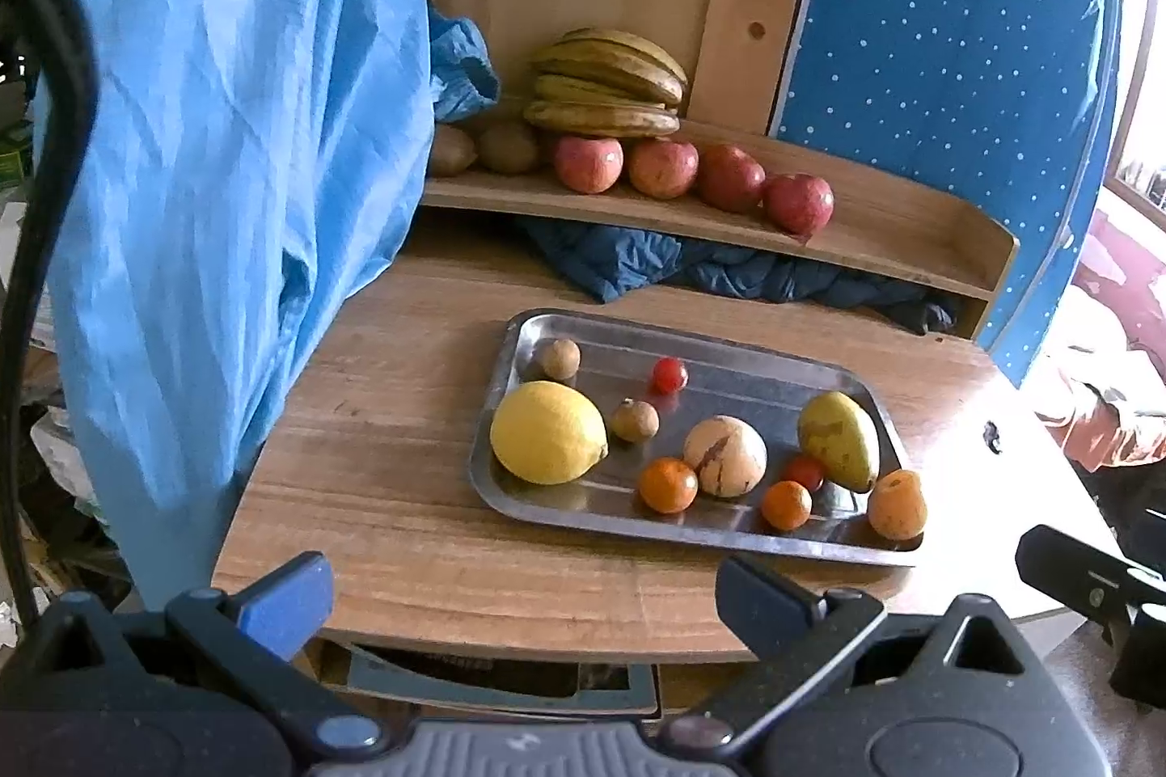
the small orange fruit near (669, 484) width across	33mm.
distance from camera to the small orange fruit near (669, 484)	324mm.
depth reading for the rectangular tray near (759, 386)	441mm.
